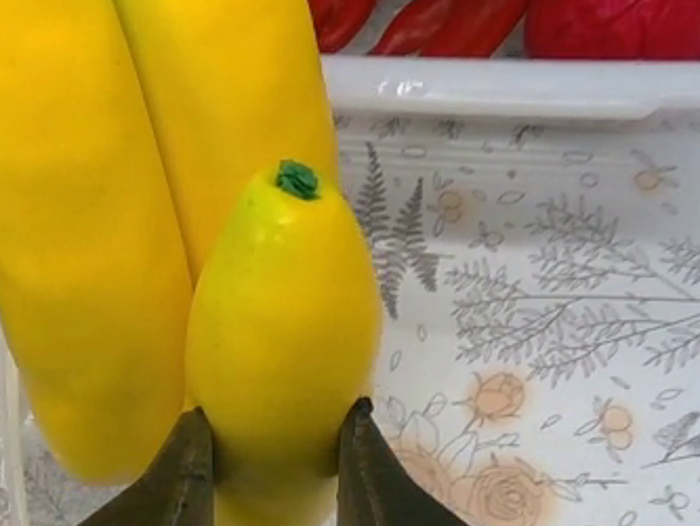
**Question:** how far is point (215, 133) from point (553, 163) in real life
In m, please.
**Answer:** about 0.246 metres

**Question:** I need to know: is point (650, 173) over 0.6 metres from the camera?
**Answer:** no

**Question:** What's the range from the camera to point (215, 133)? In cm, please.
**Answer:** about 13.0 centimetres

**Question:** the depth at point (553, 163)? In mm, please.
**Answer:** about 352 millimetres

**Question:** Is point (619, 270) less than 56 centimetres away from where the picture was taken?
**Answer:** yes

